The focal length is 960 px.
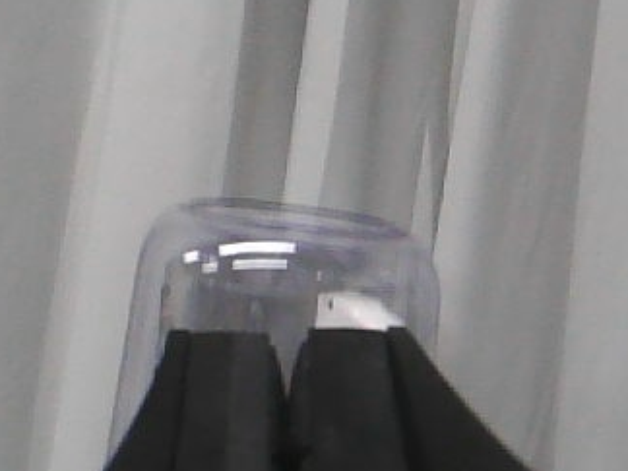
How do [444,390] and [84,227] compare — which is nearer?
[444,390]

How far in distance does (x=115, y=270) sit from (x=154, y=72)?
14.7 centimetres

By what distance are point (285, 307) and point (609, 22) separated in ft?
1.113

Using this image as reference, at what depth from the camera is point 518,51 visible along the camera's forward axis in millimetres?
713

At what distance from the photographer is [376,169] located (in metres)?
0.746

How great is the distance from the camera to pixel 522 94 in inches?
28.49

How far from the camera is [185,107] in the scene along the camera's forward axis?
69.4 centimetres

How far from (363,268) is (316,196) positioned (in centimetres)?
13.8

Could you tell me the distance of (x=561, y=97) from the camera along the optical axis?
0.737m

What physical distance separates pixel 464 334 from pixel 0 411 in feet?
1.147

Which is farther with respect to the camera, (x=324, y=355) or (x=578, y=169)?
(x=578, y=169)

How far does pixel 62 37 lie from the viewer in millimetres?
708

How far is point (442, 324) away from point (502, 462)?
2.132 feet

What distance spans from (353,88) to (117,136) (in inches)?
7.14

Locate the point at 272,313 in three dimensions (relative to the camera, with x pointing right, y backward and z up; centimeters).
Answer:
(-2.5, -58.6, -4.7)

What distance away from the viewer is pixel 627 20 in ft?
2.343

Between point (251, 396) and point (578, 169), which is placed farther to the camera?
point (578, 169)

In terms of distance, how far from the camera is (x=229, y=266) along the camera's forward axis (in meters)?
0.579

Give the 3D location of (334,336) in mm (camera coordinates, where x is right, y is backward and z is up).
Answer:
(2, -111, -11)

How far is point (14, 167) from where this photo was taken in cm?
70.9

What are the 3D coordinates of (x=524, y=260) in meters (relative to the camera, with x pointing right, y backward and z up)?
(0.160, -0.742, -0.019)
